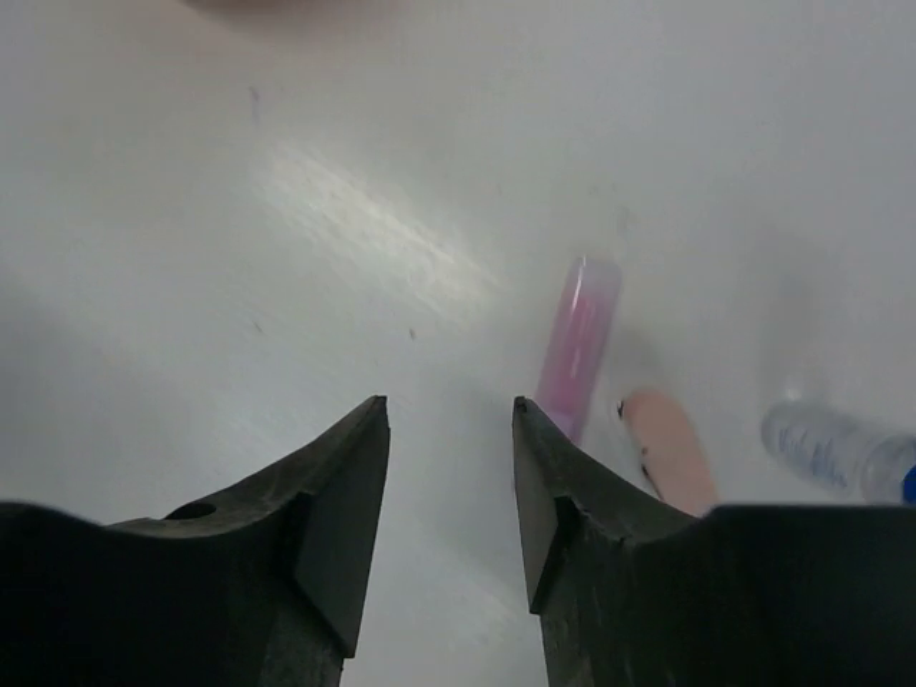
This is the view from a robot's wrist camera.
On which side, left or right, of the fingers is the pink eraser at (670, 451)? It may not be in the frame, in which case answer "none". right
lateral delta fingertips to the purple marker at (577, 344)
Answer in mm. It may not be in the frame, in which case answer "none". 56 to the right
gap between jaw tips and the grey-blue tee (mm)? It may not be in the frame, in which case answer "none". none
